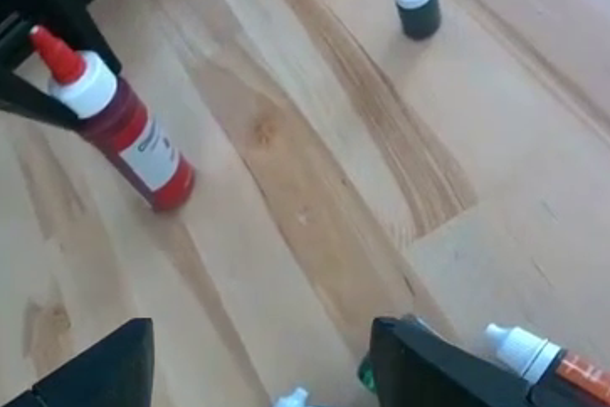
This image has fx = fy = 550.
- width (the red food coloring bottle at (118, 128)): 0.030 meters
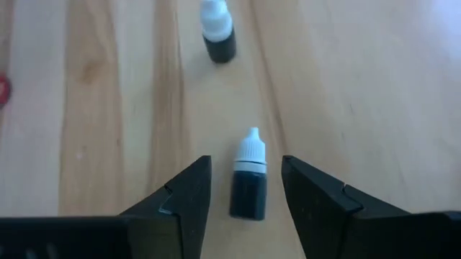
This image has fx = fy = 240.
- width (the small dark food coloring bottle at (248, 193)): 0.017 meters
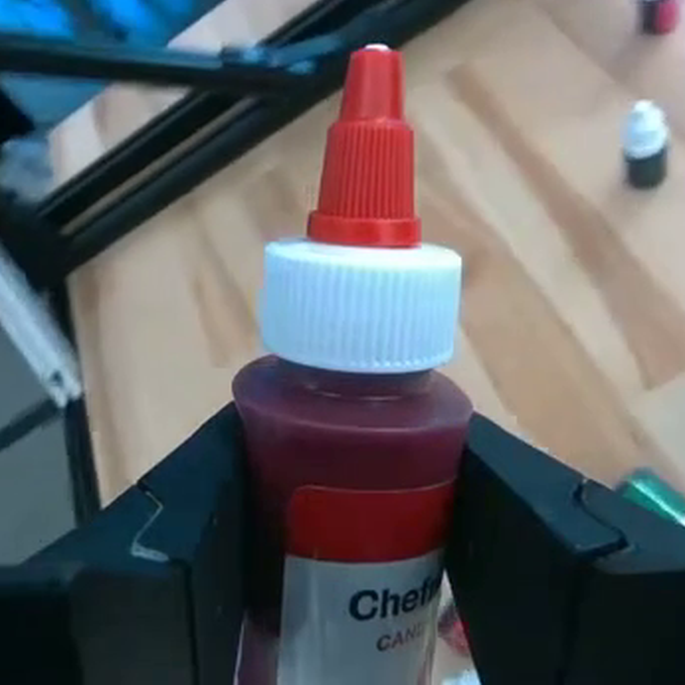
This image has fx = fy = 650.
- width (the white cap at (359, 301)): 0.015 meters
